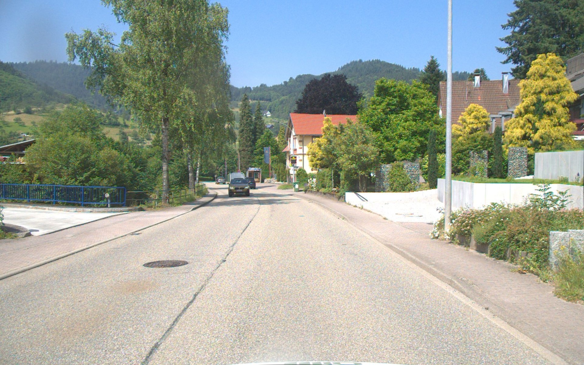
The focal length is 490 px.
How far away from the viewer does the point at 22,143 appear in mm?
64966

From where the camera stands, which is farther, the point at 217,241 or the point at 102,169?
the point at 102,169

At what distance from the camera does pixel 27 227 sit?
16.9 metres

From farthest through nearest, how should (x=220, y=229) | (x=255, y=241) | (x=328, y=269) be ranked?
(x=220, y=229), (x=255, y=241), (x=328, y=269)

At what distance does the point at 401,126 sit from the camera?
128 ft

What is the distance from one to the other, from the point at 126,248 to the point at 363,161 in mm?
20019

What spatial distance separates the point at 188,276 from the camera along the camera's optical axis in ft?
25.7

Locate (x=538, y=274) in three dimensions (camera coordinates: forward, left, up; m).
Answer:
(7.43, -3.66, -1.36)

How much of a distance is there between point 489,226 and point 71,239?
10512mm

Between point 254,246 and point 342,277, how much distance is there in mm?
3768

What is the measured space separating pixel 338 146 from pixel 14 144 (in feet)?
173

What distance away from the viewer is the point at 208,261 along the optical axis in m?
9.34

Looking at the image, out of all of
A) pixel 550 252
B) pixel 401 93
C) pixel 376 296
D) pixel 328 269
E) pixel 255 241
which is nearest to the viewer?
pixel 376 296

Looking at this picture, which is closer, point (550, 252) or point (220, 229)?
point (550, 252)

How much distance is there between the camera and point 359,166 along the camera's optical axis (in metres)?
31.2

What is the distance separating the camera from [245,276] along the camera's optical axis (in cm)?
791

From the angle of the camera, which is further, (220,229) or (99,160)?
(99,160)

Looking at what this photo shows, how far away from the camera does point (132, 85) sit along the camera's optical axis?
25.3 metres

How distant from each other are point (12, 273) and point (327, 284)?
5.39 m

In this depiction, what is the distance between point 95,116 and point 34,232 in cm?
2630

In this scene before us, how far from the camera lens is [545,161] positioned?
83.4 feet

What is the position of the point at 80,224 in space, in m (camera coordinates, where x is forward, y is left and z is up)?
(17.65, 7.76, -1.54)

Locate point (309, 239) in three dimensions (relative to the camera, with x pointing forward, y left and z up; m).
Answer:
(12.88, -0.34, -1.50)
